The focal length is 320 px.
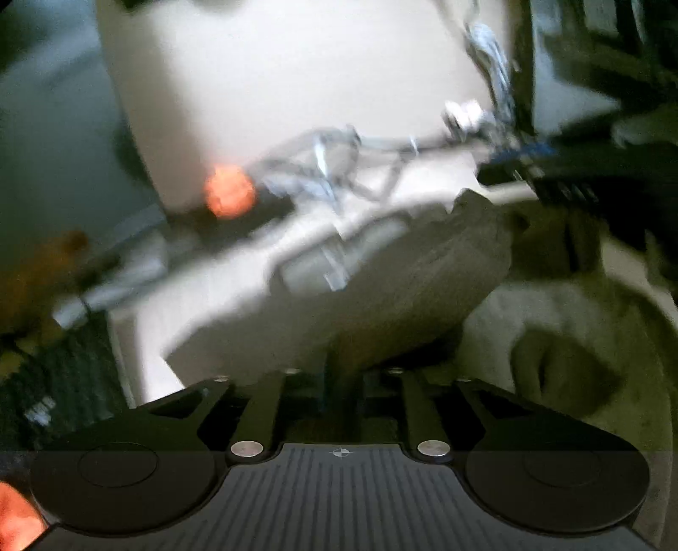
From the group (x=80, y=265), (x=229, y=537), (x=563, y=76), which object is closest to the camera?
(x=229, y=537)

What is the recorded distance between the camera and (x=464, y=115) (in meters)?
0.40

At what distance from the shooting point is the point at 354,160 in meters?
0.40

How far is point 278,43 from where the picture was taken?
0.28 meters

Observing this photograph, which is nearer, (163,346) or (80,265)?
(80,265)

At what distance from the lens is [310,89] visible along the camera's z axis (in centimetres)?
32.3

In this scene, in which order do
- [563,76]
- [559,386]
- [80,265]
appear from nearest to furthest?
[559,386] → [80,265] → [563,76]

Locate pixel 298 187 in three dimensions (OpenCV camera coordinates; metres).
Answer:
(-0.054, -0.114, 0.386)

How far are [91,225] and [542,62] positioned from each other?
0.56 meters

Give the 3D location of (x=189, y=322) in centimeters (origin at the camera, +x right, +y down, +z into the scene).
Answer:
(-14.0, 4.0, 26.8)

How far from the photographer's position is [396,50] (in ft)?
1.08

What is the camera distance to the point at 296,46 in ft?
0.93

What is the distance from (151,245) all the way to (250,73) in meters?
0.22

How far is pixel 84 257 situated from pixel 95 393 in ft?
0.36

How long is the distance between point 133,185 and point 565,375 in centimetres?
32.3

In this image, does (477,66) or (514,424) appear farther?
(477,66)

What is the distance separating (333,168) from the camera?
0.40m

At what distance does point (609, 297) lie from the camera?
19.1 cm

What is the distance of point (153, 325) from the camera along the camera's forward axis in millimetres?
271

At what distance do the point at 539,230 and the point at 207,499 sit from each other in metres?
0.31

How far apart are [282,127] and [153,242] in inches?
7.91

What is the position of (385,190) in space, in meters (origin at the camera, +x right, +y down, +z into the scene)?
(0.053, -0.106, 0.372)
